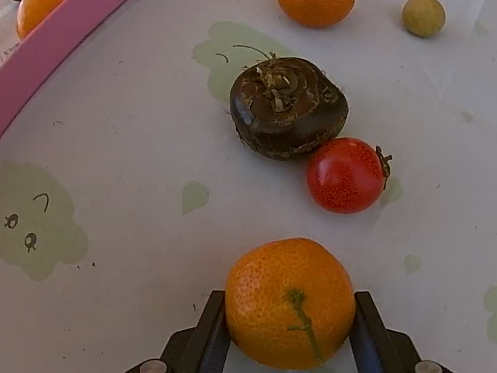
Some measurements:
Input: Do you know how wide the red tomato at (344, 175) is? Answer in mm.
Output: About 30 mm across.
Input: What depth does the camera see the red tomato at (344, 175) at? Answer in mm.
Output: The red tomato at (344, 175) sits about 124 mm away.
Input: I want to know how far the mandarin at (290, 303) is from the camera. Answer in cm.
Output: Around 9.5 cm.
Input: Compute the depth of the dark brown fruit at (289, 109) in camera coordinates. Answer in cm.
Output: Depth: 12.7 cm.
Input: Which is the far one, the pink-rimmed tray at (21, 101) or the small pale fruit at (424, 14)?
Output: the small pale fruit
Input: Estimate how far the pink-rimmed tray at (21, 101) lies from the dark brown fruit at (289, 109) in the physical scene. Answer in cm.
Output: My estimate is 13.4 cm.
